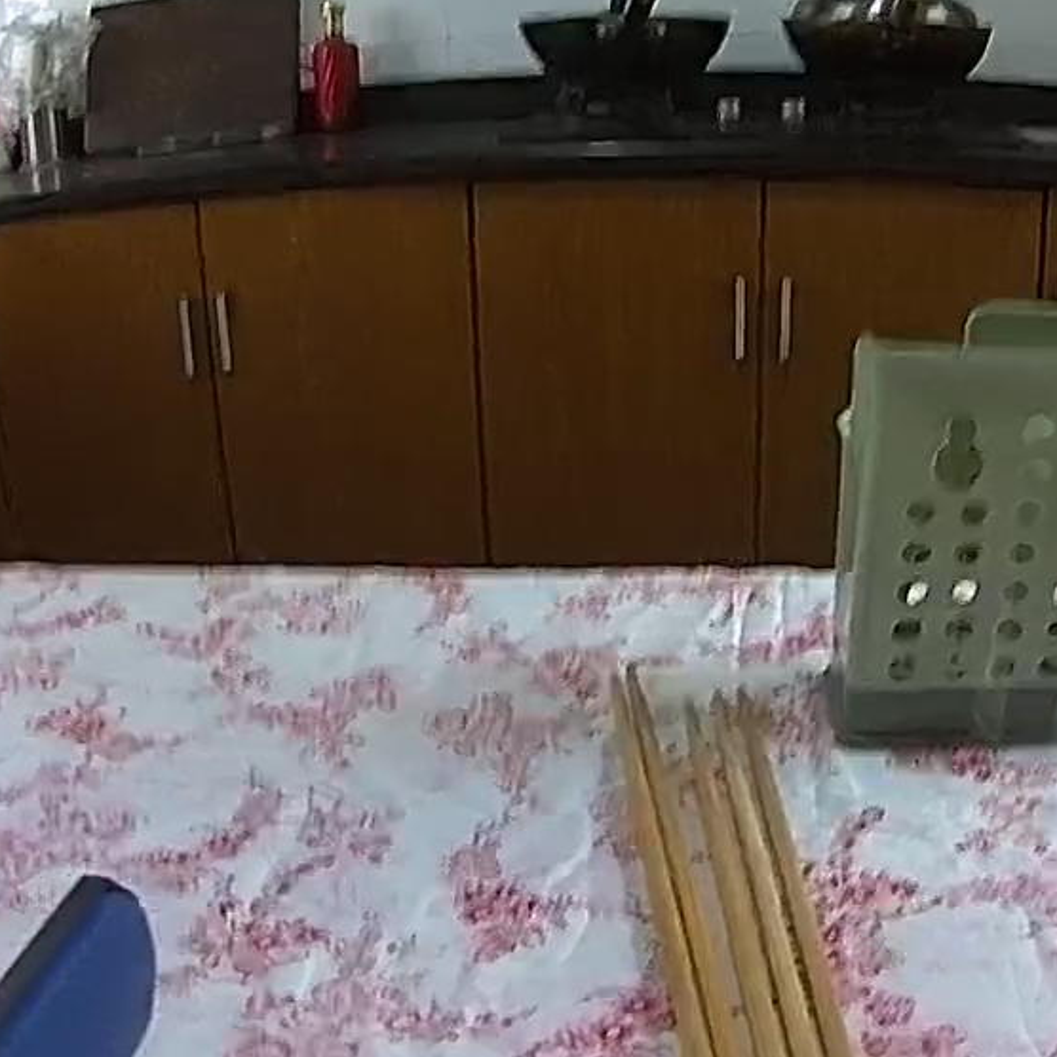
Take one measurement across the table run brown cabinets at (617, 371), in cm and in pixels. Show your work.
Real span ≈ 37.2 cm
Edges: (479, 373), (761, 370)
Apparent span = sqrt((761 - 479)^2 + (373 - 370)^2) = 282 px
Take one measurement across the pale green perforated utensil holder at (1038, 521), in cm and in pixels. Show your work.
Real span ≈ 15.6 cm
Edges: (1031, 742), (1051, 301)
Apparent span = sqrt((1051 - 1031)^2 + (742 - 301)^2) = 441 px
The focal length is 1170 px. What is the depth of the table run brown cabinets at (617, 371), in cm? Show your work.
Distance from the camera = focal length * real span / apparent span = 1170 * 37.2 / 282 = 154.3 cm
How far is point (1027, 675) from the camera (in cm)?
38.7
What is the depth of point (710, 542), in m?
1.618
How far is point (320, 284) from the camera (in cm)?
148.5
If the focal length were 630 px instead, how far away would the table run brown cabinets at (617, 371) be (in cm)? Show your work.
Distance from the camera = focal length * real span / apparent span = 630 * 37.2 / 282 = 83.1 cm
